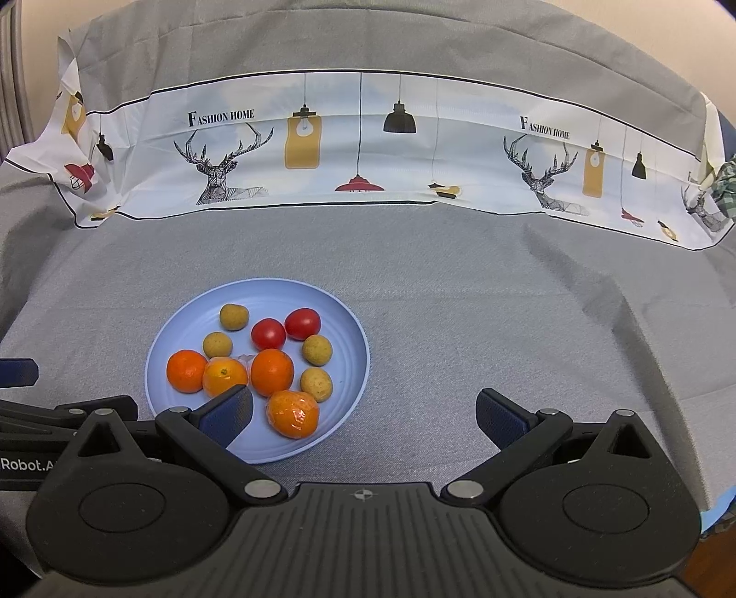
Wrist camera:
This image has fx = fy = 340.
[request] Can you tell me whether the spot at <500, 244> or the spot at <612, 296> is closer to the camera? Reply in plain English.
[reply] The nearer one is the spot at <612, 296>.
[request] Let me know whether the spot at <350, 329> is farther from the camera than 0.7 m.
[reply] No
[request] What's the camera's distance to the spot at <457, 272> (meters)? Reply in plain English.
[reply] The depth is 0.414 m.
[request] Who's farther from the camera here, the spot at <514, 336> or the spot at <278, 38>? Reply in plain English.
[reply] The spot at <278, 38>, by depth.
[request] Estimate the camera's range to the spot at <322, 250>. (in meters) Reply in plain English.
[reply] That's 0.431 m.
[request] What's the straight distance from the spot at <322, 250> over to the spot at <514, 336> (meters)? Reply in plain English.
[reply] That's roughly 0.254 m.
